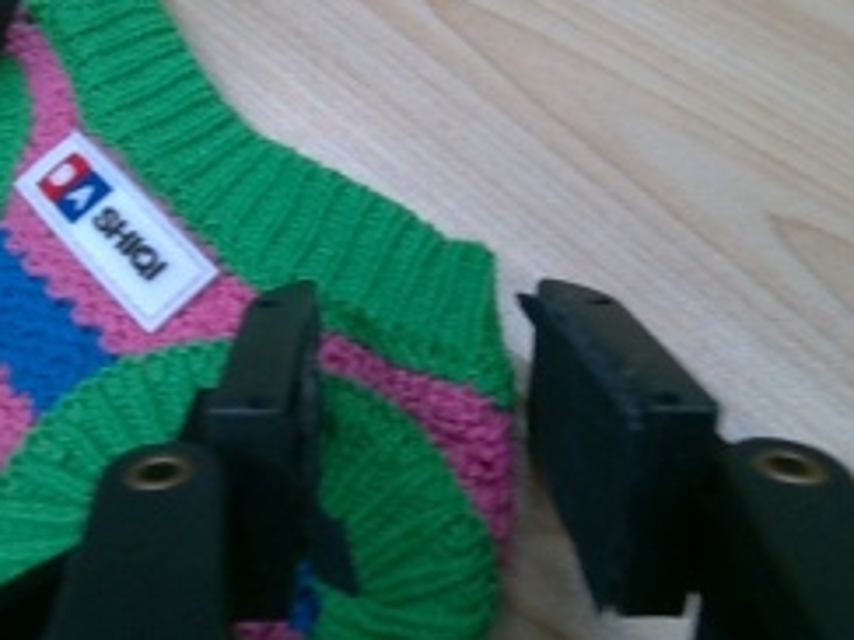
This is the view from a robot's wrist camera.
Q1. Is the small white label thinner than 0.03 metres across? (yes/no)
A1. yes

Q2. Which side of the image should the small white label move toward to become horizontally centred?
A2. right

